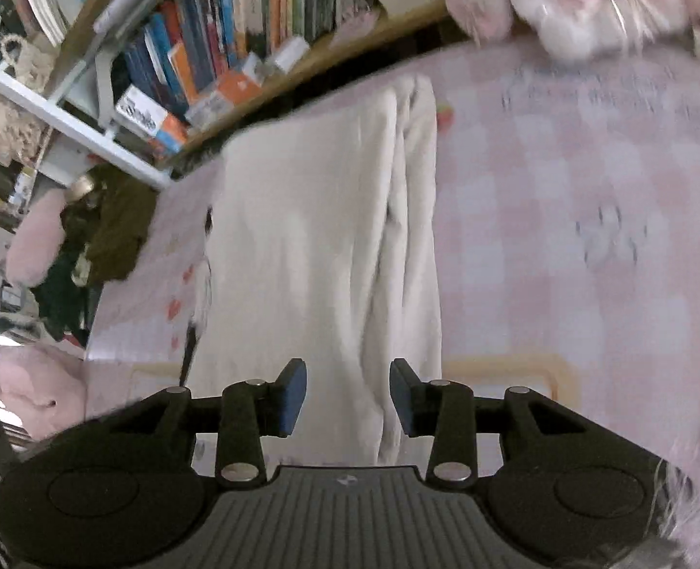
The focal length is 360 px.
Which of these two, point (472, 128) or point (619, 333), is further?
point (472, 128)

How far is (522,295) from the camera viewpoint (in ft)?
0.602

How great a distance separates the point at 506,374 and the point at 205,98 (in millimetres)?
525

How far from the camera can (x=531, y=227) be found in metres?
0.194

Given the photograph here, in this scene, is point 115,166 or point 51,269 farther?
point 51,269

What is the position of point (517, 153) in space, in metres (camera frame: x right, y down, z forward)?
(0.115, -0.089, 0.217)

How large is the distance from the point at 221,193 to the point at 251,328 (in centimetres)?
16.7

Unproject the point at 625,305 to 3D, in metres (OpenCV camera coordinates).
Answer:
(0.141, 0.011, 0.145)

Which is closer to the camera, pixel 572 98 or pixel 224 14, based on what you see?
pixel 572 98

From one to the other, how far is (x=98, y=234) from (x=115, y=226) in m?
0.048

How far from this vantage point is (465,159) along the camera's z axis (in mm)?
241

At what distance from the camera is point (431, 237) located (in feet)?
0.746

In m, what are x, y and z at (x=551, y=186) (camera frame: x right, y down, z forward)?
(0.125, -0.061, 0.194)

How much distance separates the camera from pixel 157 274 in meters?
0.488

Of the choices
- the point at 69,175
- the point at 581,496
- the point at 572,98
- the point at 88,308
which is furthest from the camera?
the point at 69,175

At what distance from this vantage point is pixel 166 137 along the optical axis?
526mm

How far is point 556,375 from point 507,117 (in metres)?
0.186

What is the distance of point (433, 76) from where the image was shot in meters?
0.298

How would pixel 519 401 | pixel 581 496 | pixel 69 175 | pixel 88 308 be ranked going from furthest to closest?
pixel 69 175 → pixel 88 308 → pixel 519 401 → pixel 581 496

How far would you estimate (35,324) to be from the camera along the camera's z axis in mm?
779

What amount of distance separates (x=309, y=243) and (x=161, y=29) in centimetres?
44.5

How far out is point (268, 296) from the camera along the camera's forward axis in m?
0.275

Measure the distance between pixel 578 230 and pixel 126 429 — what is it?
0.219 metres
